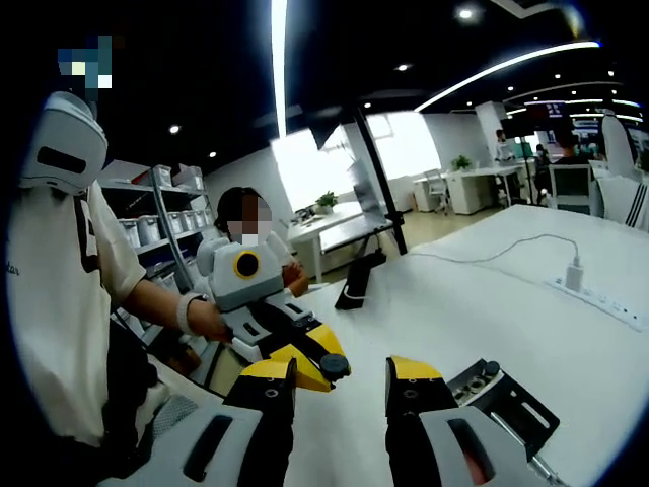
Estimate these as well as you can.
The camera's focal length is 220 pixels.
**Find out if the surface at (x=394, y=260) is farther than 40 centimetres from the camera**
Yes.

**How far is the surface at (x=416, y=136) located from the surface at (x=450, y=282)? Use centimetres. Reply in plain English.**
About 533.0 centimetres, straight-line.

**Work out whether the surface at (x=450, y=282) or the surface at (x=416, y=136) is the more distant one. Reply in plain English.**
The farther one is the surface at (x=416, y=136).

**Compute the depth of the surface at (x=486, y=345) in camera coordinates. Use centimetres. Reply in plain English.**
25.7 centimetres or so.

